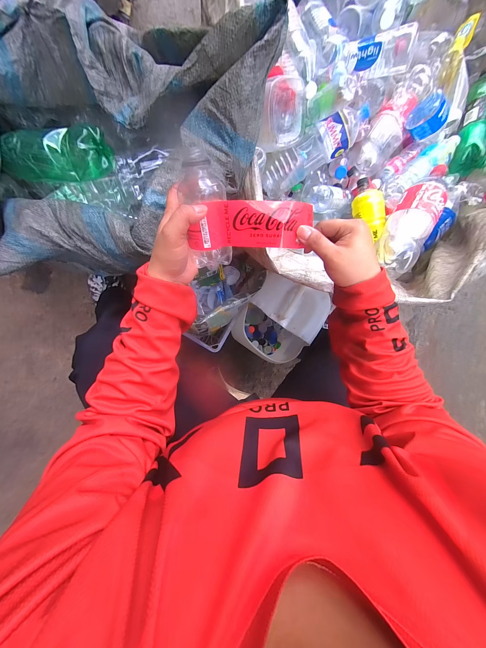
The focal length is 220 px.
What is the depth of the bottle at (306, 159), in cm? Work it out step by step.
Edges: (262, 188), (360, 112)
Real size ≈ 35.5 cm
Size in the image = √((360 - 262)² + (188 - 112)²) = 124 px
Depth = focal length × real size / size in the image = 220 × 35.5 / 124 = 63.0 cm
